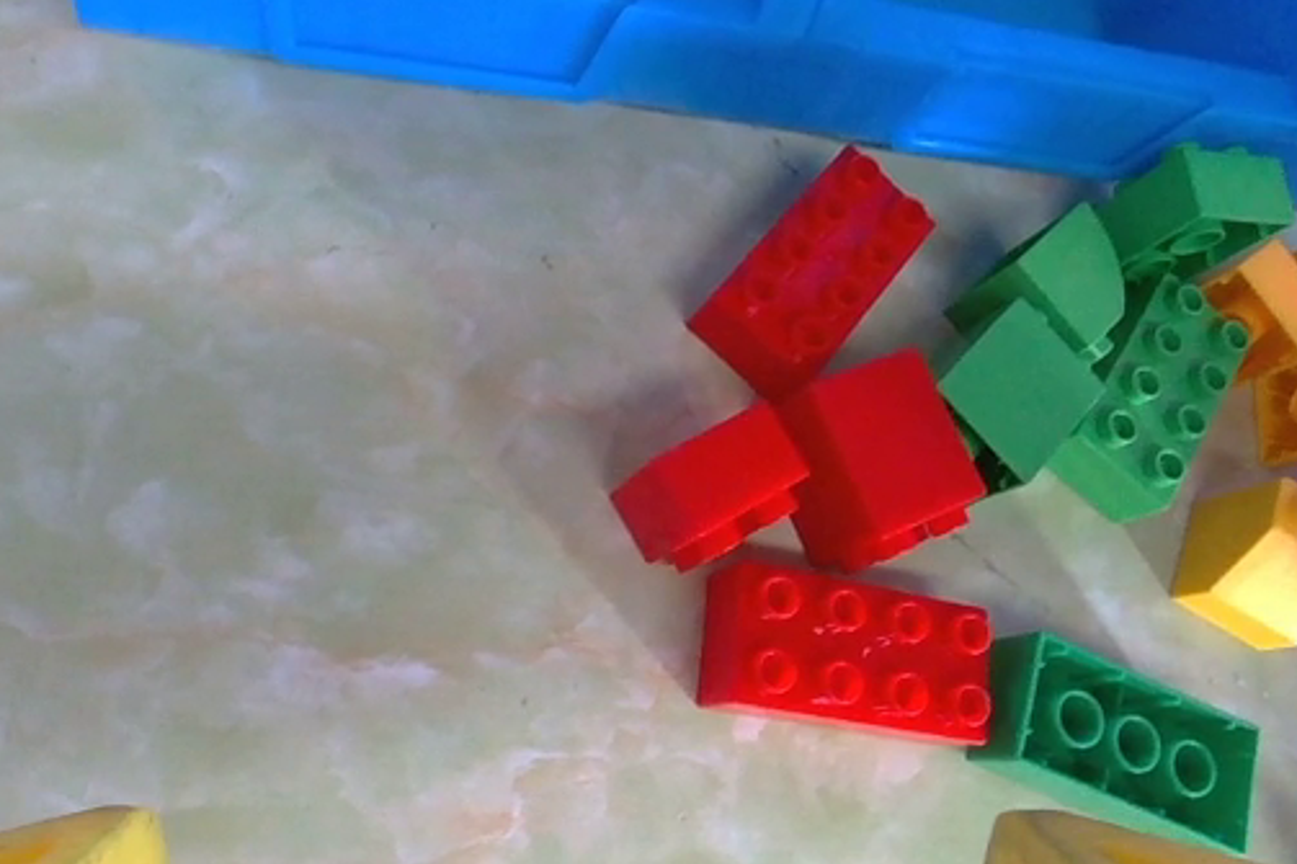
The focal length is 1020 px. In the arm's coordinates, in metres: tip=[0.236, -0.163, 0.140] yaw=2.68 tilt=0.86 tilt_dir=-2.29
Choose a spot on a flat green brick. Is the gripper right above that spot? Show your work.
Flat green brick: at (1117, 744)
Spot straight below the gripper: (402, 803)
Gap right in the picture ≈ 0.170 m
Gap up in the picture ≈ 0.016 m
Picture right, in the arm's axes = (cos(yaw), sin(yaw)) = (cos(2.68), sin(2.68)) = (-0.895, 0.445)
Picture up, in the arm's axes = (-sin(yaw), cos(yaw)) = (-0.445, -0.895)
Move = gap right × picture right + gap up × picture up = 0.170 × (-0.895, 0.445) + 0.016 × (-0.445, -0.895) = (-0.159, 0.061) m
New position = tip + move = (0.236, -0.163) + (-0.159, 0.061) = (0.077, -0.102) m
Length of the move = √((-0.159)² + 0.061²) = 0.170 m
Lined up (within 0.02 m)? 0.170 ≥ 0.02, so no
